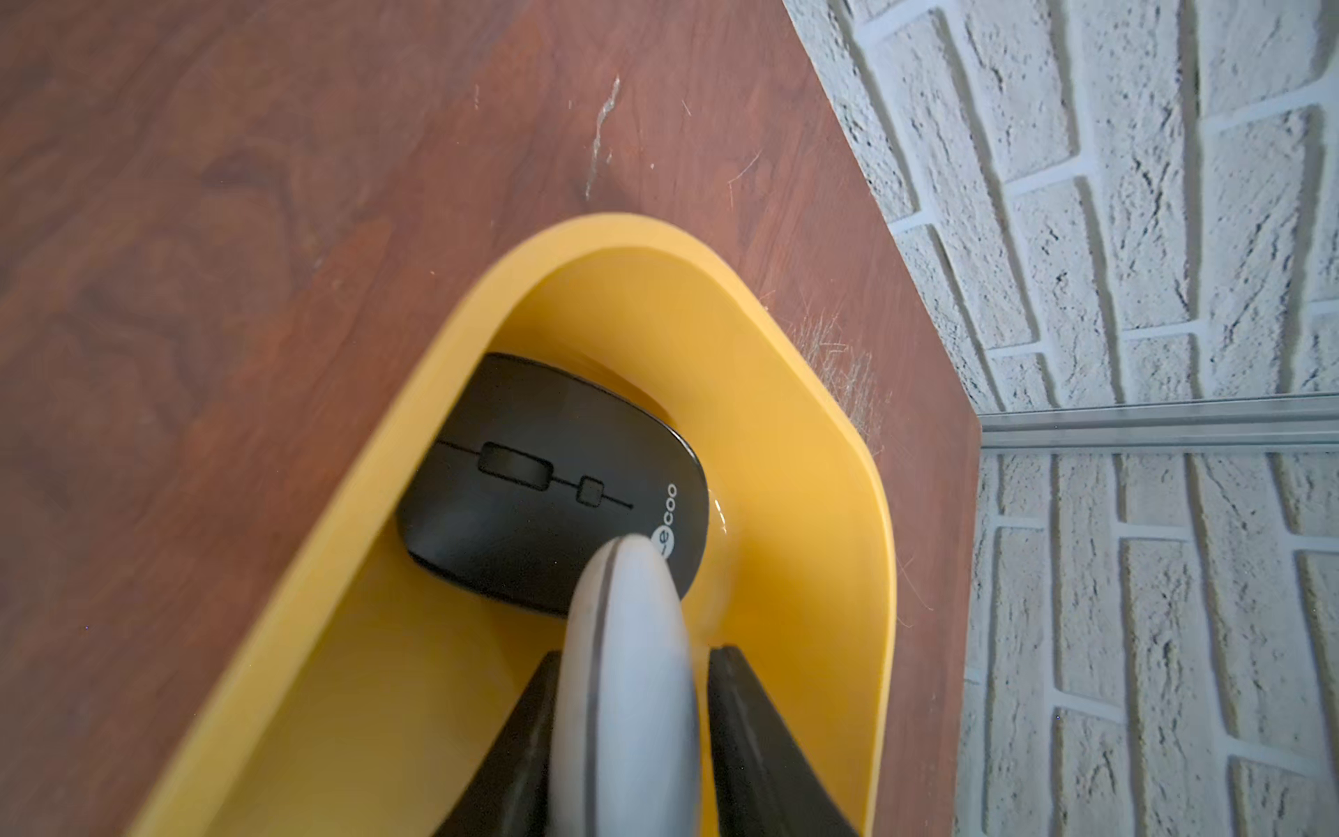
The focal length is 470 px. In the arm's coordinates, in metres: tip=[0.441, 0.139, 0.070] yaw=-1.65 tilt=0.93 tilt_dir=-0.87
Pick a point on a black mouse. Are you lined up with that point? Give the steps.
Black mouse: pixel (551, 469)
Spot straight below the gripper: (521, 620)
Error right in the picture ≈ -0.008 m, ignoring height (the point only appears right of the landing spot because of the viewpoint)
Error up in the picture ≈ 0.039 m
Picture right, in the arm's axes = (cos(yaw), sin(yaw)) = (cos(-1.65), sin(-1.65)) = (-0.079, -0.997)
Picture up, in the arm's axes = (-sin(yaw), cos(yaw)) = (0.997, -0.079)
Move = error right * picture right + error up * picture up = -0.008 * (-0.079, -0.997) + 0.039 * (0.997, -0.079) = (0.040, 0.005) m
New position = tip + move = (0.441, 0.139) + (0.040, 0.005) = (0.481, 0.144) m
Distance to move = sqrt(0.040^2 + 0.005^2) = 0.040 m
Lined up (within 0.02 m)? 0.040 >= 0.02, so no
